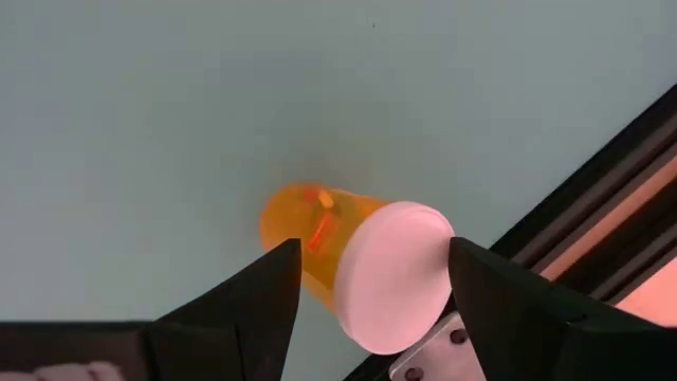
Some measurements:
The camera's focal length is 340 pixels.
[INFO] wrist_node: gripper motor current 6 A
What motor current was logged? 6 A
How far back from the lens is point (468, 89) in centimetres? 14.5 cm
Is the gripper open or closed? Partly open, fingers apart
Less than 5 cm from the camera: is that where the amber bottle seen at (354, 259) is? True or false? false
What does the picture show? Two dark gripper fingers are on either side of an orange, see-through bottle with a pale pinkish cap, against a plain grey surface with dark and pinkish rails at the right.
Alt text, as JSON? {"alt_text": "An orange pill-style bottle with a pale cap between two dark gripper fingers, against a grey surface"}
